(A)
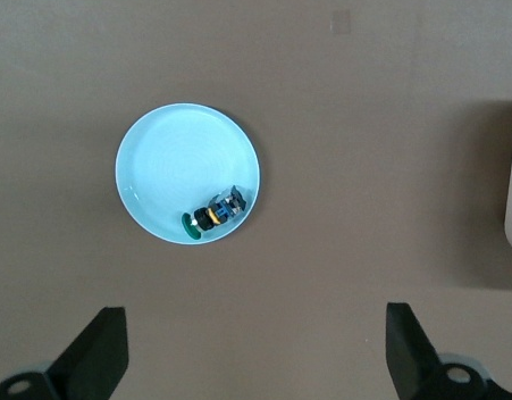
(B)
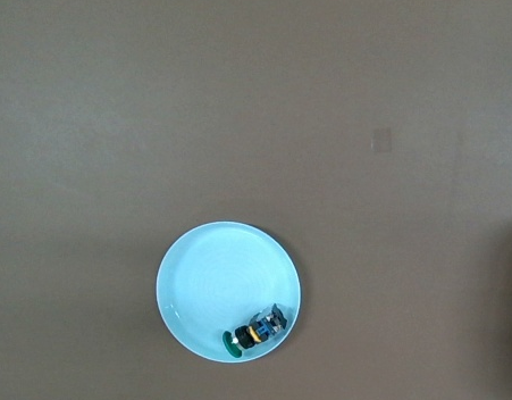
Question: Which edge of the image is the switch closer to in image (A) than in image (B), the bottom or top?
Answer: top

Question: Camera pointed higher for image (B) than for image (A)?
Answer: yes

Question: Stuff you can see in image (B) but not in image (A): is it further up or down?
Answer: up

